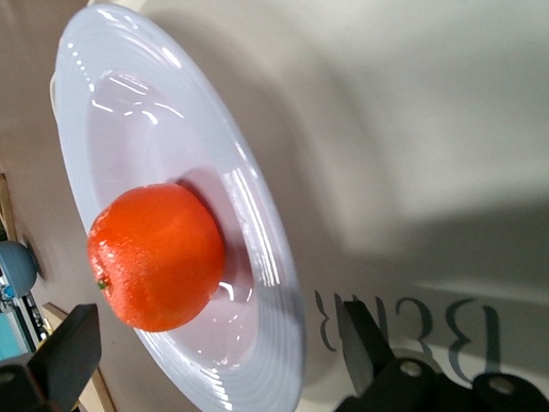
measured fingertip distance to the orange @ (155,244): 1.8 inches
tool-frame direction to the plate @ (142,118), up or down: up
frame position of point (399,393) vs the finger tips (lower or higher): lower
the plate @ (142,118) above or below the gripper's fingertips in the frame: above
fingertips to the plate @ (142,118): 4.5 inches
